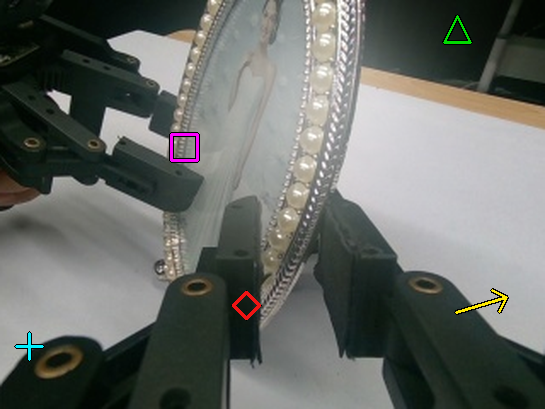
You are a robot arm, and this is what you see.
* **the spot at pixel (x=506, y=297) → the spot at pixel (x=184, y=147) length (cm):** 19
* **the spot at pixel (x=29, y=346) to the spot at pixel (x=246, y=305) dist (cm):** 16
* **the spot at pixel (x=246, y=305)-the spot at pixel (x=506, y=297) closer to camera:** spot at pixel (x=246, y=305)
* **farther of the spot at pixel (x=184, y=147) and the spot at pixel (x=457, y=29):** spot at pixel (x=457, y=29)
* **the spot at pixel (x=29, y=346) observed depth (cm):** 17
